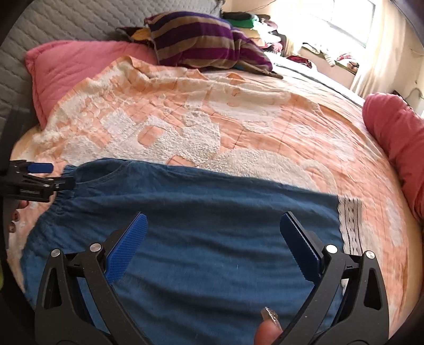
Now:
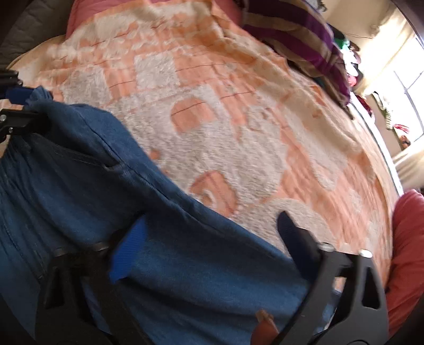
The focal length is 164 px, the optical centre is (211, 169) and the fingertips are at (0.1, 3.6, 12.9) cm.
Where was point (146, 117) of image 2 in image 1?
[125, 148]
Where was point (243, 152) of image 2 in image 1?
[187, 140]
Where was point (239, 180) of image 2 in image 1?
[191, 154]
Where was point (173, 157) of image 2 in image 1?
[148, 159]
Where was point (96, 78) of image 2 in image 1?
[84, 142]
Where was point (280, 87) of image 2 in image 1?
[200, 91]
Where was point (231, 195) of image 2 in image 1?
[190, 163]
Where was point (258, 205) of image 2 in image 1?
[209, 161]
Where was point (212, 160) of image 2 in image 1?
[170, 151]
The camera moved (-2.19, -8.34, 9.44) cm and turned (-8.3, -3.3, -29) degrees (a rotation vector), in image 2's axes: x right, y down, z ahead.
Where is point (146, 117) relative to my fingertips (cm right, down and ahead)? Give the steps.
In image 1: (125, 148)
Lens distortion: too large to triangulate
Depth by eye ≈ 16.2 cm
Right of the camera ≈ -7.1 cm
Down from the camera ≈ -5.6 cm
Offset = (right, down, depth) − fingertips = (-7.1, -5.6, 16.2) − (0.1, 3.6, 12.9) = (-7.2, -9.2, 3.3) cm
Would the fingertips close on that exact spot? no
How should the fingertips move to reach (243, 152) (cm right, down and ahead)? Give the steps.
In image 1: (187, 140)
Lens distortion: small
Corrected for the turn = (187, 140) rotated by (8.3, 3.3, 29) degrees = (219, 110)
Disparity in y = 110 − 152 = -42 px
Pixels from centre = 110 − 169 = -59 px
Depth = (focal length × move down − pixels from centre × move ahead) / disparity = (164 × (-8.34) − (-59) × 9.44) / (-42) = (-1367.76 − (-556.96)) / (-42) = -810.8 / (-42) = 19.3 cm
Right of the camera = (x − centre x) × depth / focal length = (243 − 211) × 19.3 / 164 = 3.8 cm
Down from the camera = (y − centre y) × depth / focal length = (152 − 169) × 19.3 / 164 = -2.0 cm
Offset = (right, down, depth) − fingertips = (3.8, -2.0, 19.3) − (0.1, 3.6, 12.9) = (3.7, -5.6, 6.4) cm
Would the fingertips close on that exact spot? no
